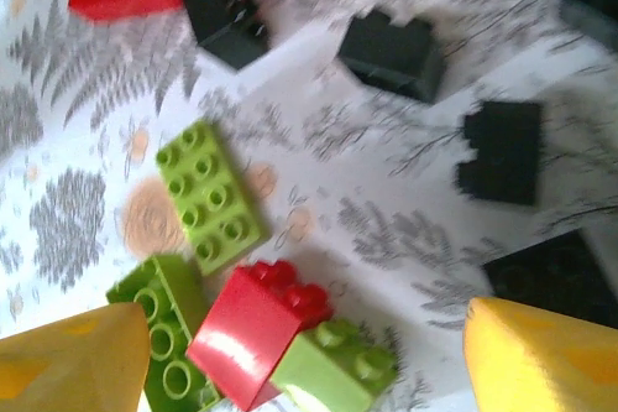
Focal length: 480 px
distance camera the lime brick at 224,224
7.8 in
Does the end effector need a leftward or rightward shift to align with the lime brick at 224,224?
Left
